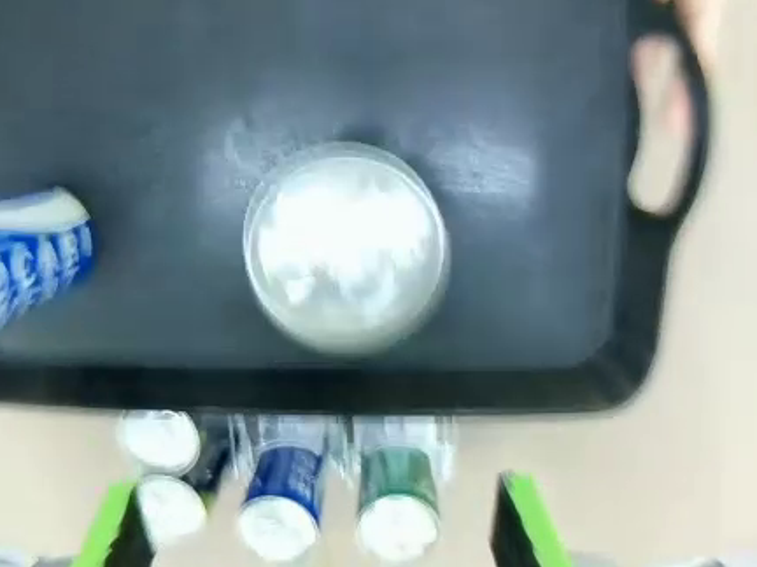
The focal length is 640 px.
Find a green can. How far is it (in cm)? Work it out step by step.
Position in the image: (396, 520)
Edges: (360, 504), (437, 504)
Span in pixels = 437 - 360 = 77 px
Real span: about 4.5 cm
Depth = focal length * real span / span in pixels = 640 * 4.5 / 77 = 37.4 cm
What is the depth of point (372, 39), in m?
0.29
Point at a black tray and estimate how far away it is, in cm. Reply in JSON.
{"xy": [135, 30], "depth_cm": 29.9}
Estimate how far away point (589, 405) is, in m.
0.30
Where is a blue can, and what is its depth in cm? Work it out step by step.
Position in the image: (281, 513)
Edges: (245, 499), (319, 505)
Span in pixels = sqrt((319 - 245)^2 + (505 - 499)^2) = 74 px
Real span: about 4.4 cm
Depth = focal length * real span / span in pixels = 640 * 4.4 / 74 = 38.1 cm
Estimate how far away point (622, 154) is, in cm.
29.7
